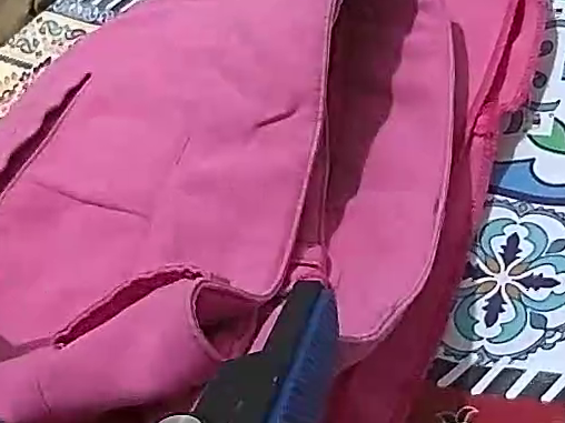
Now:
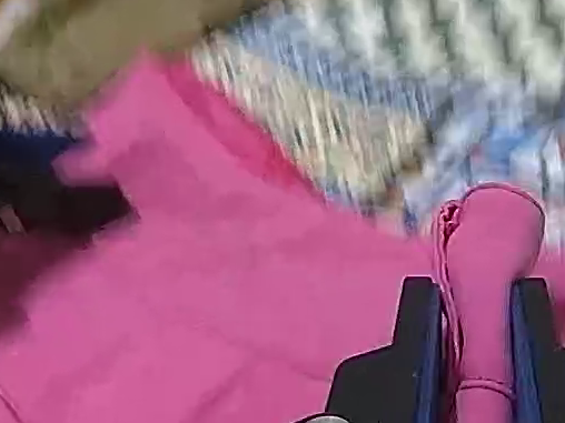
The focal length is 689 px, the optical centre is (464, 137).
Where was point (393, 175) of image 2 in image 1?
hidden
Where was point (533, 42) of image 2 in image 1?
out of view
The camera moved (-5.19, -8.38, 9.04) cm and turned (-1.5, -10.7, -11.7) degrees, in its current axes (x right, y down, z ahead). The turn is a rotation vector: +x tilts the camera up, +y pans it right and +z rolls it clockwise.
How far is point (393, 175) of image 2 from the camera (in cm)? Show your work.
In image 1: hidden, so can't triangulate
Depth ≈ 23.9 cm
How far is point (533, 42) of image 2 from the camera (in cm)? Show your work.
In image 1: out of view, so can't triangulate
Depth ≈ 26.6 cm
